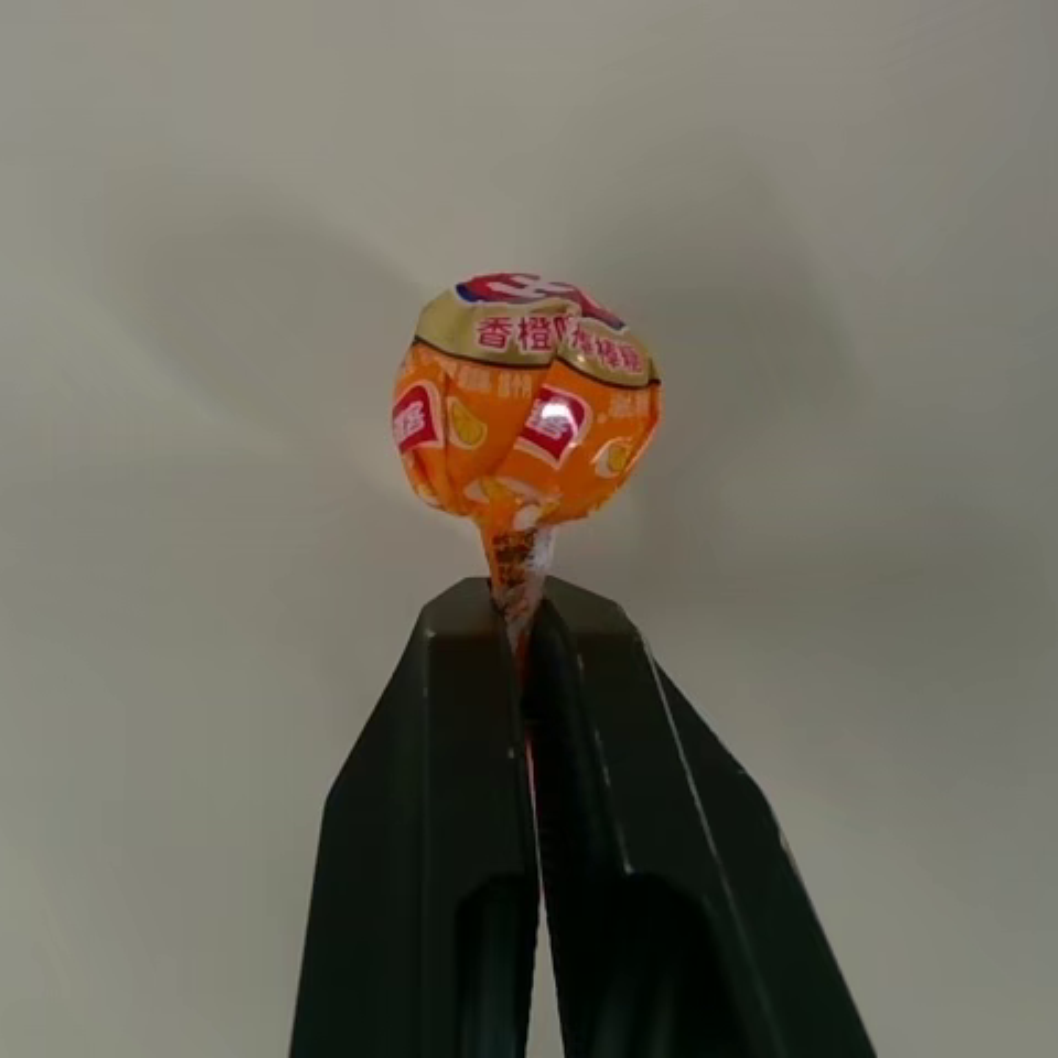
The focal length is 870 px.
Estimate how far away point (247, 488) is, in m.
0.117
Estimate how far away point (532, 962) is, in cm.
6.4
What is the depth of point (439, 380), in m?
0.086
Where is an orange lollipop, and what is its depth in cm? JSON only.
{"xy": [523, 428], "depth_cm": 8.3}
